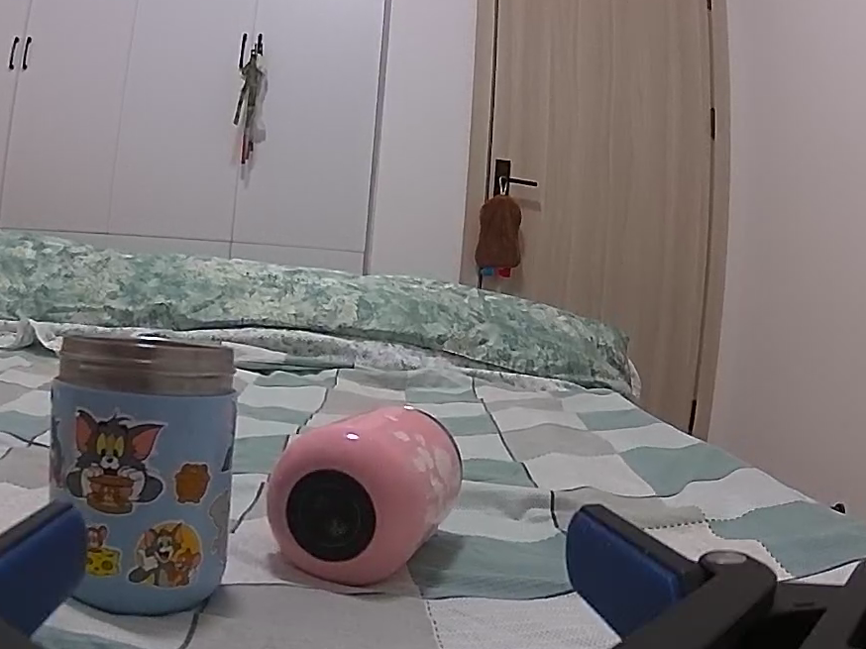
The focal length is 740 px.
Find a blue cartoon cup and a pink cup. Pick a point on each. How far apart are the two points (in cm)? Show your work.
Blue cartoon cup: at (142, 409), depth ≈ 27.6 cm
Pink cup: at (357, 489), depth ≈ 33.2 cm
Offset in the image plane ≈ 9.4 cm
Depth offset = 33.2 - 27.6 = 5.6 cm
Distance = sqrt(offset in the image plane^2 + depth offset^2) = sqrt(9.4^2 + 5.6^2) = 10.9 cm
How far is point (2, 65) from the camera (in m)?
2.358
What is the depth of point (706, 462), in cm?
56.6
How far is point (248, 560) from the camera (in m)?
0.351
